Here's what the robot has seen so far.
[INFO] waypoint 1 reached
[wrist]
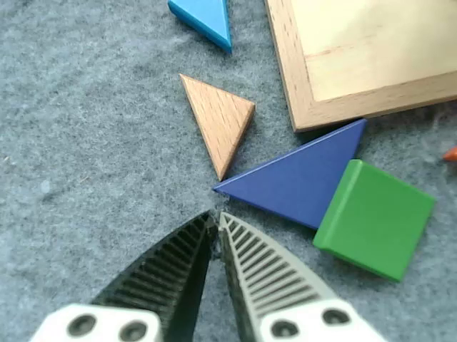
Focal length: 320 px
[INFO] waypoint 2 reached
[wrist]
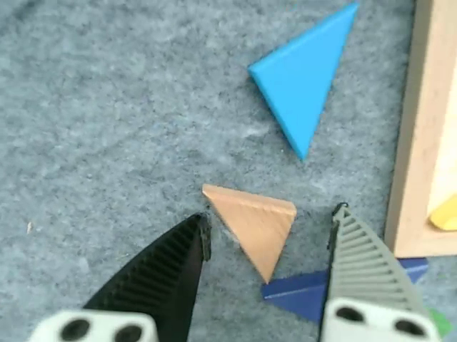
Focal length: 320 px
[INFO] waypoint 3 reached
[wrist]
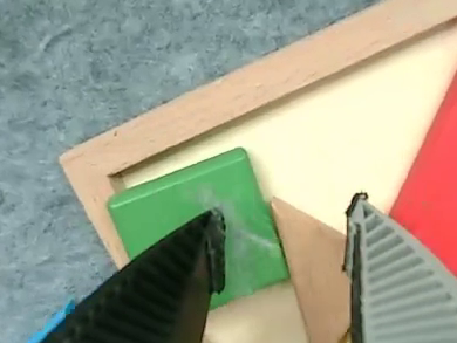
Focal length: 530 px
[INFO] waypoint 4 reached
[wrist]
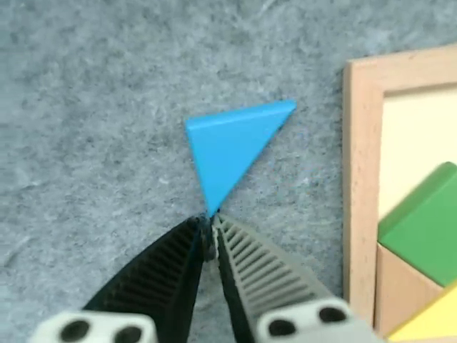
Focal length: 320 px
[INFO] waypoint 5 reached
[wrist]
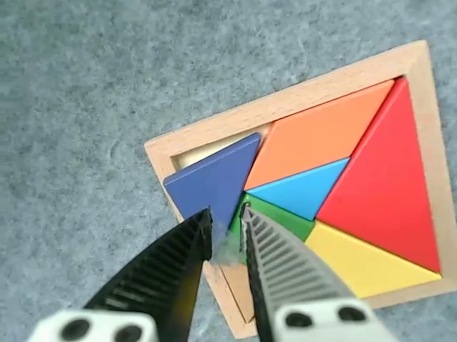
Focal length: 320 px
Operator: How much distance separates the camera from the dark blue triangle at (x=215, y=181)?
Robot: Looking through the camera, the dark blue triangle at (x=215, y=181) is about 14.5 centimetres away.
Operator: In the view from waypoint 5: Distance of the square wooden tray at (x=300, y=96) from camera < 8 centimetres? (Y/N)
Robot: N
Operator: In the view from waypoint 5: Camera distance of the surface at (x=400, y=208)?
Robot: The surface at (x=400, y=208) appears at a camera distance of 14.3 centimetres.
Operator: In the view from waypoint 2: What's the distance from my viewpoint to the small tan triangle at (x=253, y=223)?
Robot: The small tan triangle at (x=253, y=223) appears at a camera distance of 11.6 centimetres.
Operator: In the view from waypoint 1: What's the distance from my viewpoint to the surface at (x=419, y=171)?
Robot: Along the camera's viewing axis, the surface at (x=419, y=171) is 13.1 centimetres out.
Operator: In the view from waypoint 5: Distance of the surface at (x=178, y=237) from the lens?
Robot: From the lens, the surface at (x=178, y=237) is about 11.1 centimetres away.
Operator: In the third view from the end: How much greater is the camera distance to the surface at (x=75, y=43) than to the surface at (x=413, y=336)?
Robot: Compared with the surface at (x=413, y=336), the surface at (x=75, y=43) is farther from the lens by 5.4 centimetres.
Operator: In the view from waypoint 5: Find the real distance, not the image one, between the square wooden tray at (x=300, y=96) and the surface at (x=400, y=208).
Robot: The 3D distance between the square wooden tray at (x=300, y=96) and the surface at (x=400, y=208) comes to 6.7 centimetres.
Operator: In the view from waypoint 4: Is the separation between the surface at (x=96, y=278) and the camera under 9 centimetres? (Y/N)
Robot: N
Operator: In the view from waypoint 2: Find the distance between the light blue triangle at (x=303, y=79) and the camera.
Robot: The light blue triangle at (x=303, y=79) is at a depth of 9.5 centimetres.
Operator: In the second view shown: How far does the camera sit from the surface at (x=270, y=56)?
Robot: The surface at (x=270, y=56) sits 9.3 centimetres from the camera.
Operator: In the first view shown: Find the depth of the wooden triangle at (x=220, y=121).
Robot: The distance from the camera to the wooden triangle at (x=220, y=121) is 13.2 centimetres.
